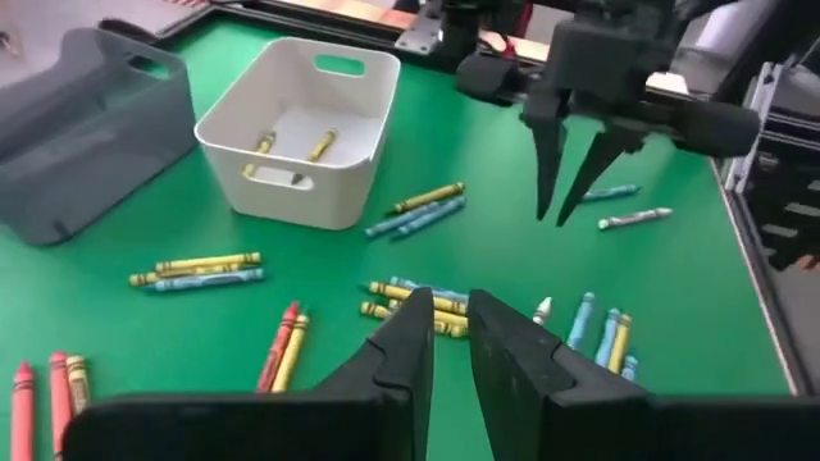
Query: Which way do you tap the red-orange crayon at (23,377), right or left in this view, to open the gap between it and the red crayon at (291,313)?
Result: left
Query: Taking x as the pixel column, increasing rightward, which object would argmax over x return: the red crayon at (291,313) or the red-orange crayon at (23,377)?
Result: the red crayon
